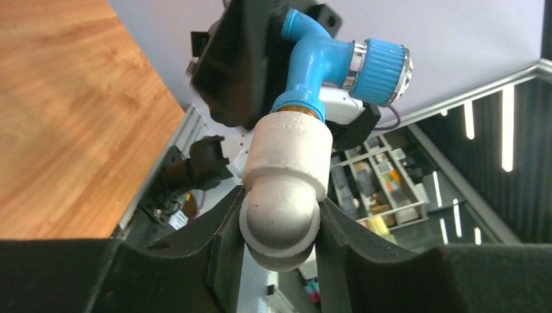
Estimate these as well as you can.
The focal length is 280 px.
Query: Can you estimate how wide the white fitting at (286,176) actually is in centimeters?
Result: 3.4
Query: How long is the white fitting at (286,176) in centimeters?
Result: 6.6
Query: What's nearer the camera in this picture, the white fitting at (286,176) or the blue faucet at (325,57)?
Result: white fitting
